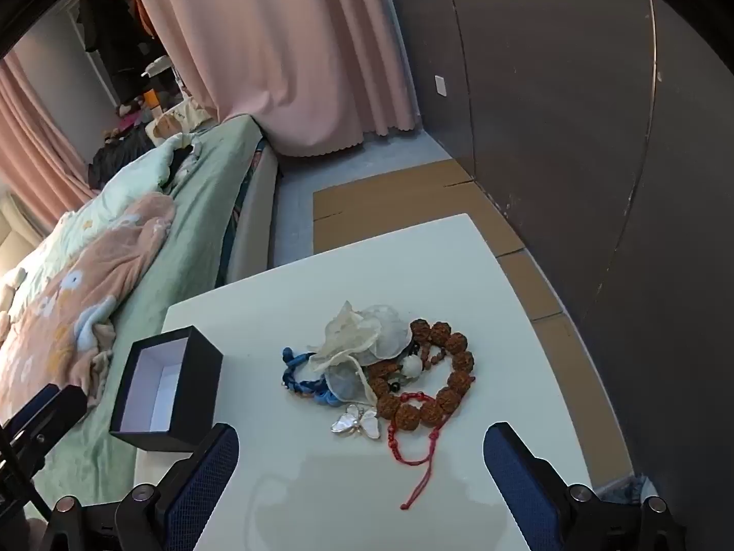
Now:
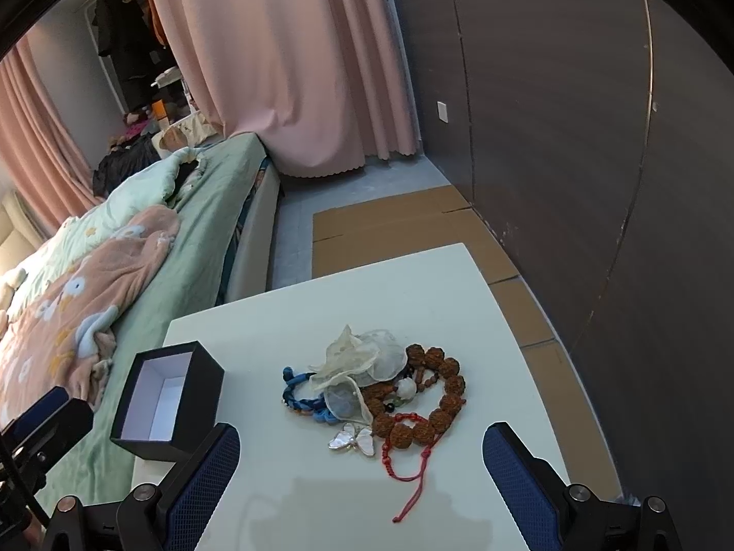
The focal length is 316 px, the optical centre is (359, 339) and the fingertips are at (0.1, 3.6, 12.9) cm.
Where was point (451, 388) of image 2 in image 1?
[458, 365]
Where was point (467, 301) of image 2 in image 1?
[472, 273]
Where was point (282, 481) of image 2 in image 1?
[287, 465]
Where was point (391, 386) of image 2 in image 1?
[395, 365]
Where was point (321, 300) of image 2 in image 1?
[319, 277]
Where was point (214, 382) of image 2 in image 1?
[212, 367]
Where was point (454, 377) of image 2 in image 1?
[462, 353]
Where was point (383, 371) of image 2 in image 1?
[386, 348]
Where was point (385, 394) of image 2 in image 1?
[390, 373]
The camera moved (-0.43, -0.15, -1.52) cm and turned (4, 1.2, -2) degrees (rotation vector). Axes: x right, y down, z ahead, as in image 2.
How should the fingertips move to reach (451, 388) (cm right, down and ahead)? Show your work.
Match in image 1: (458, 365)
Lens distortion: small
Corrected for the turn = (458, 365) rotated by (-4, -1.2, 2) degrees = (450, 390)
Shift in y = 390 - 388 = 2 px, too small to triangulate
Depth by eye ~ 25.4 cm
Right of the camera ~ 7.7 cm
Down from the camera ~ 4.1 cm
From the fingertips = (right, down, depth) - fingertips = (7.7, 4.1, 25.4) - (0.1, 3.6, 12.9) = (7.6, 0.5, 12.5) cm
Would the fingertips close on that exact spot? no
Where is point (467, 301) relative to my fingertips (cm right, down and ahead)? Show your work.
Match in image 1: (472, 273)
Lens distortion: small
Corrected for the turn = (472, 273) rotated by (-4, -1.2, 2) degrees = (465, 300)
Shift in x = 465 - 467 = -2 px, too small to triangulate
Depth by eye ~ 31.7 cm
Right of the camera ~ 11.4 cm
Down from the camera ~ -3.9 cm
From the fingertips = (right, down, depth) - fingertips = (11.4, -3.9, 31.7) - (0.1, 3.6, 12.9) = (11.3, -7.5, 18.8) cm
Would the fingertips close on that exact spot? no
